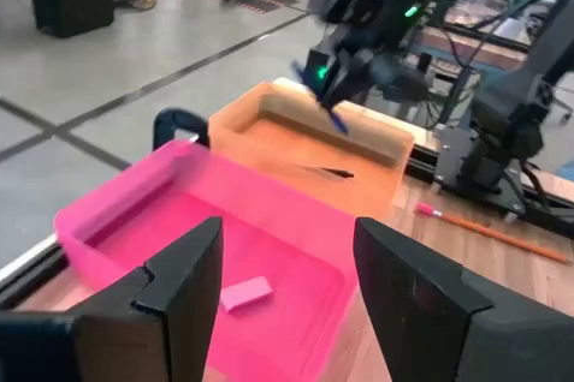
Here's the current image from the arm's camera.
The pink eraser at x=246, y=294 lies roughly 11.4in from the fingertips.
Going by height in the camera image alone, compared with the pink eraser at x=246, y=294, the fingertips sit higher.
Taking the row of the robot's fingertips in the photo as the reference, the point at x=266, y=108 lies above it.
